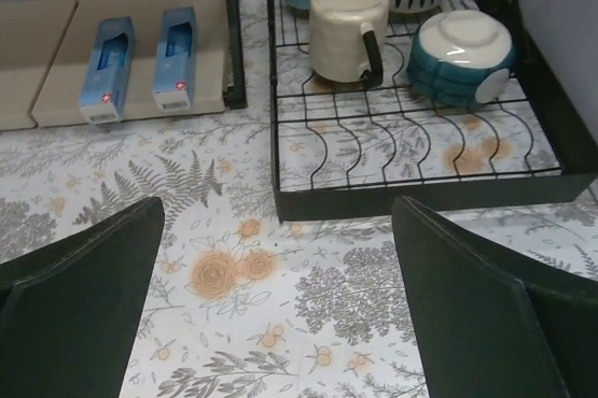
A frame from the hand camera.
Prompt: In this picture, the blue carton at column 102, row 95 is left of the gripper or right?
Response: left

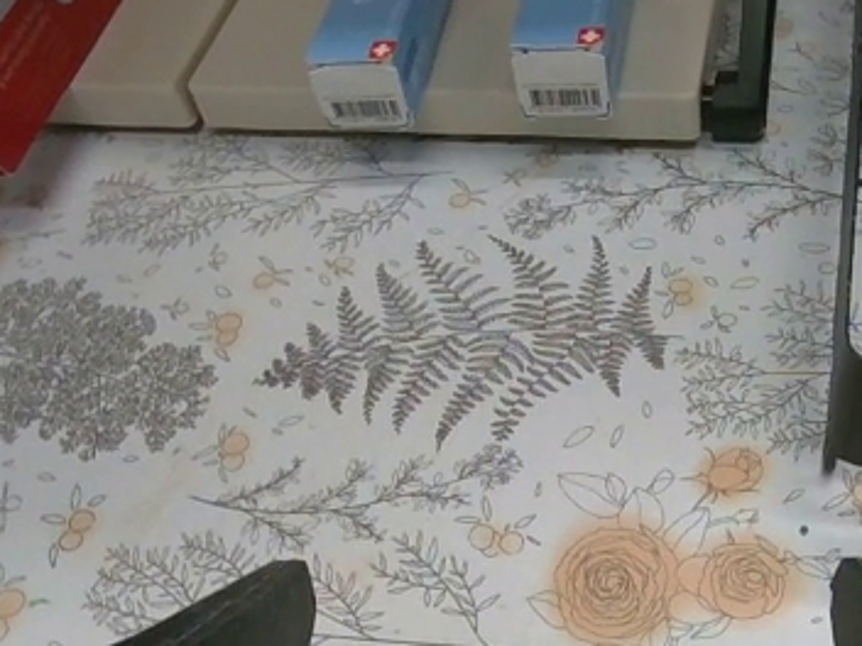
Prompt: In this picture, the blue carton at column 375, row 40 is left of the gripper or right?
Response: left

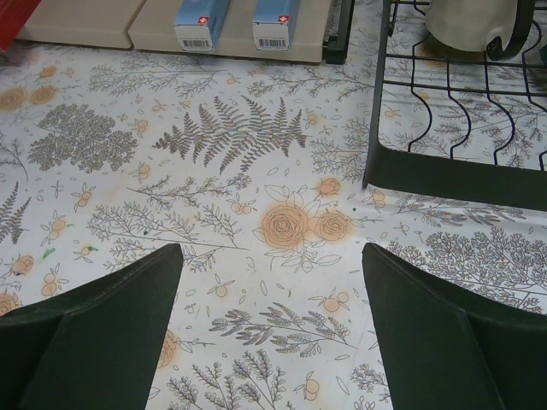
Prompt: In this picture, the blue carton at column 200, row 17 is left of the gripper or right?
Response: left

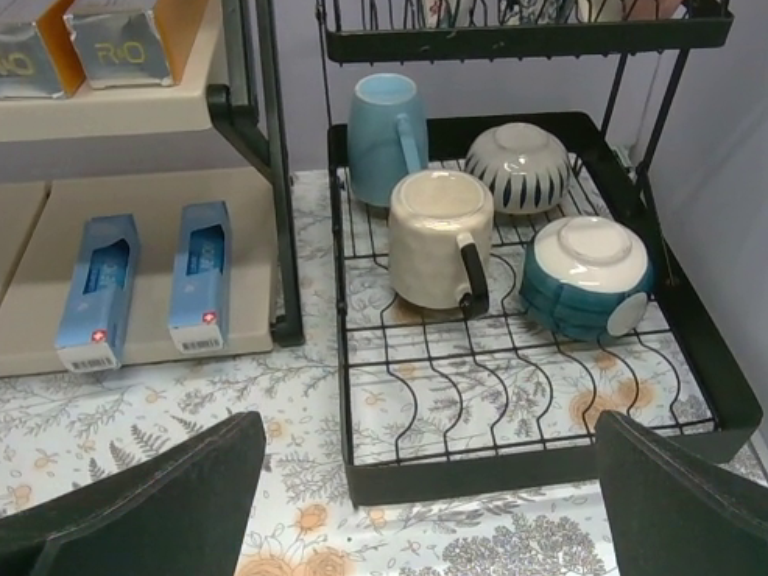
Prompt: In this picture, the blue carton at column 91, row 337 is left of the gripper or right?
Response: left

